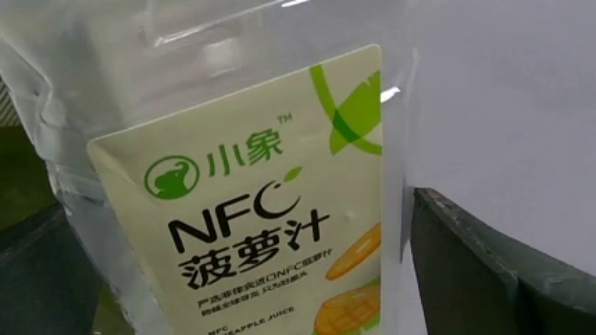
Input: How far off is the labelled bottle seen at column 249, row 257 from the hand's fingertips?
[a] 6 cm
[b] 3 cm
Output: [b] 3 cm
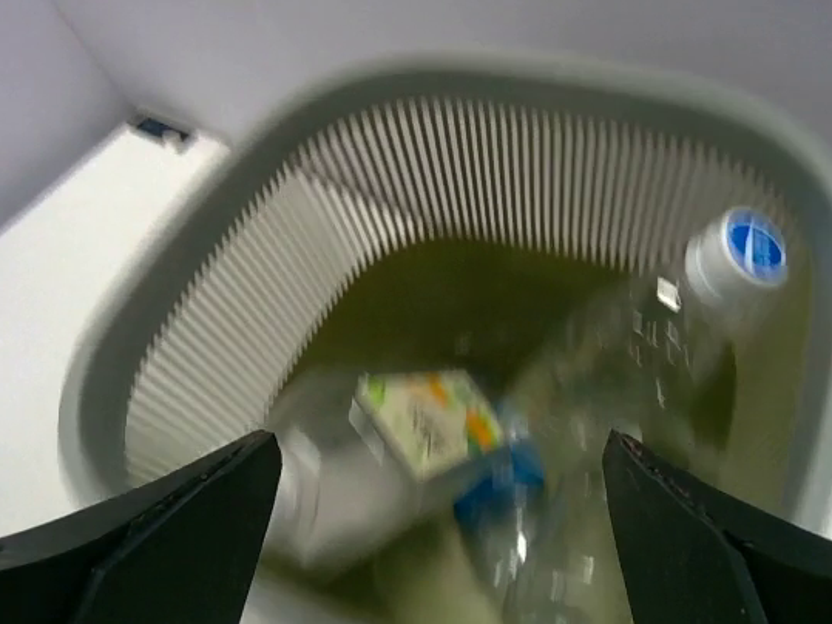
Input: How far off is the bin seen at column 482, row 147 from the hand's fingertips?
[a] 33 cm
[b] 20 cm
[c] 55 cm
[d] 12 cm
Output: [b] 20 cm
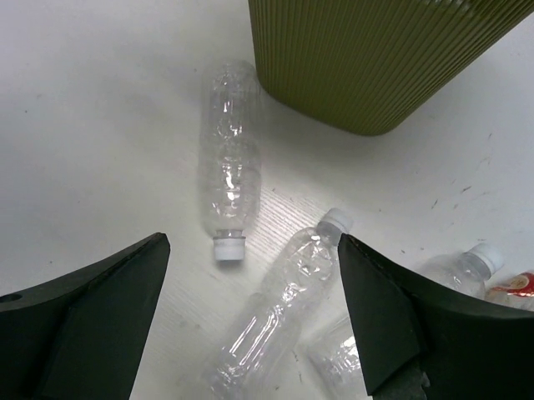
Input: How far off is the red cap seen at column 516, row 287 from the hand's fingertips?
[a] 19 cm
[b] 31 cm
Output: [b] 31 cm
